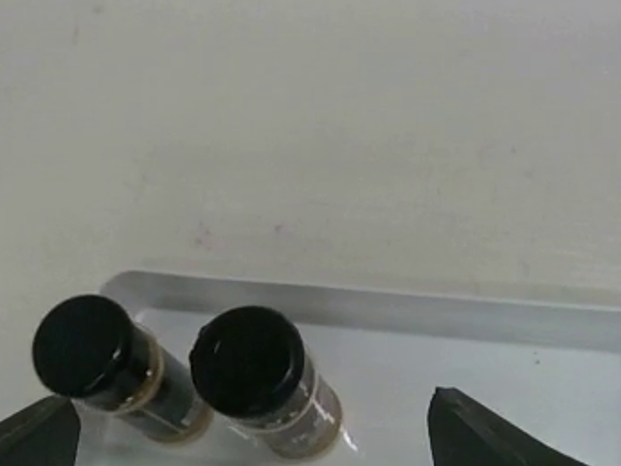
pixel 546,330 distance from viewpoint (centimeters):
32.0
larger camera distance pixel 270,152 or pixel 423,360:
pixel 270,152
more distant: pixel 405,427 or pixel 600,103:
pixel 600,103
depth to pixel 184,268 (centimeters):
38.6
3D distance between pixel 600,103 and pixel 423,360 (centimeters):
16.8
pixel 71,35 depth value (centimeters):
48.5
